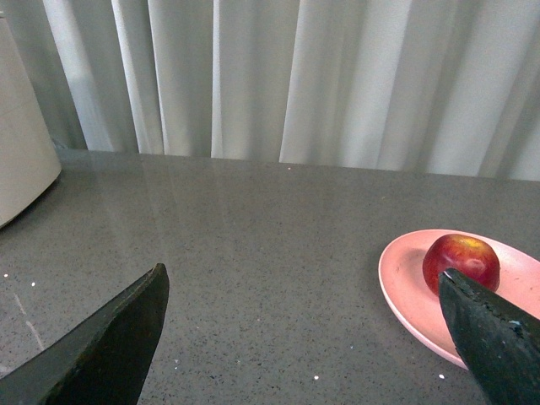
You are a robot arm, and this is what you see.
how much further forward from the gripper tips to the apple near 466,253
8.8 inches
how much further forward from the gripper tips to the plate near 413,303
8.3 inches
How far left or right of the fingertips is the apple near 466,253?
right 8.4 inches
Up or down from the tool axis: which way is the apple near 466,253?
down
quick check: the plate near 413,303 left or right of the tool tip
right
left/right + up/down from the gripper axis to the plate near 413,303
right 6.5 inches, down 9.0 inches
